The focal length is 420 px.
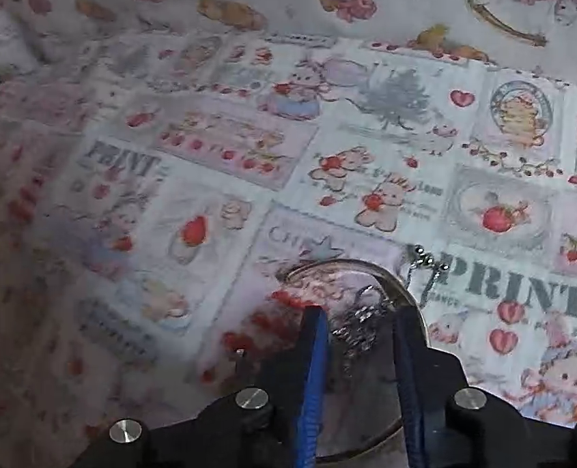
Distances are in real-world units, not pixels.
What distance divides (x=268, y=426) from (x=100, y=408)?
3.57 inches

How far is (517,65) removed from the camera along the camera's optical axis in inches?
6.25

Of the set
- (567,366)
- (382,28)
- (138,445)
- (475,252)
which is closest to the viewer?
(138,445)

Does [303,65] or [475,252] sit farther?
[303,65]

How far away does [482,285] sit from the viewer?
0.124 metres

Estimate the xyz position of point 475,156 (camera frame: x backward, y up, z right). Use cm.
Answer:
(-14.6, 2.9, 7.1)

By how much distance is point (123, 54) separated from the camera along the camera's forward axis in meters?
0.246

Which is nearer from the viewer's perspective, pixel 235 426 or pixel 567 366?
pixel 235 426

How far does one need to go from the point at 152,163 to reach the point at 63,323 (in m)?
0.081

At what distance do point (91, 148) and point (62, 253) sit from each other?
59 millimetres

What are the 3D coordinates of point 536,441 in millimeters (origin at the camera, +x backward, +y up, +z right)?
(-63, -41, 45)

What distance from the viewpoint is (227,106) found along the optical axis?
0.188 metres

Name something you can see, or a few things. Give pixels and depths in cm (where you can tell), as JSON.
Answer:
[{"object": "thin silver bangle", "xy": [354, 276]}, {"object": "printed cloth", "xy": [497, 174], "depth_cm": 14.0}]

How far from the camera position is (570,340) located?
10.6 centimetres

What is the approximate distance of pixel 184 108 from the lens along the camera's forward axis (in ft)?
0.641

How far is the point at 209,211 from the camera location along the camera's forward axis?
6.38 inches

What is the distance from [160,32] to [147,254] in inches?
6.62

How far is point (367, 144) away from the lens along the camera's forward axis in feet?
0.526
